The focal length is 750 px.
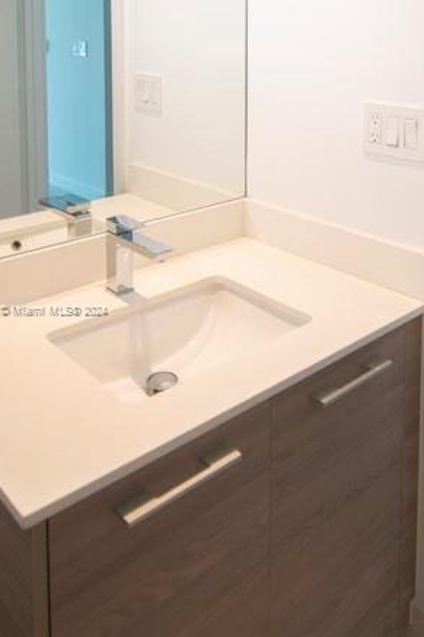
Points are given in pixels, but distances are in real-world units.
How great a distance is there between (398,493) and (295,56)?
0.95 m

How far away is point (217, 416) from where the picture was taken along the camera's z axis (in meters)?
1.06

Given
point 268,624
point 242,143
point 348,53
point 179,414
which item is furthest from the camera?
point 242,143

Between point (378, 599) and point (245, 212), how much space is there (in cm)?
92

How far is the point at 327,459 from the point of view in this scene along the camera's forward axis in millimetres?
1308

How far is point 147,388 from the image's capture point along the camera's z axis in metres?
1.44

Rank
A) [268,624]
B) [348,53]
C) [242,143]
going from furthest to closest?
[242,143], [348,53], [268,624]

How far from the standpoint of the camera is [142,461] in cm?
97

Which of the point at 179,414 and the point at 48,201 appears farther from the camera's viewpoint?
the point at 48,201

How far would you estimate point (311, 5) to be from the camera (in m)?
1.54

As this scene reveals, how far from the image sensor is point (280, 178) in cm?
173

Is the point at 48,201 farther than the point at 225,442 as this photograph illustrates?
Yes

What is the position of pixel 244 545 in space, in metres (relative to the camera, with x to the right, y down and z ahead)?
(0.05, 0.35, 1.17)

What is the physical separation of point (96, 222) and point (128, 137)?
23 centimetres

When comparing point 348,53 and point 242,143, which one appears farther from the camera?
point 242,143

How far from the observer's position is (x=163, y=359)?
151cm

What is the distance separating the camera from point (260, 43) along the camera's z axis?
5.56 feet

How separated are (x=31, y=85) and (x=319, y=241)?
0.68 metres

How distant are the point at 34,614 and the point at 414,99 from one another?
1.08 metres

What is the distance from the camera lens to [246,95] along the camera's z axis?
1.76 metres

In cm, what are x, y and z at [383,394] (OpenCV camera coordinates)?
(33, 14, 141)

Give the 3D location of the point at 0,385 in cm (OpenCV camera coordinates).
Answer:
(-32, 10, 115)

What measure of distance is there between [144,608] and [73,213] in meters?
0.79
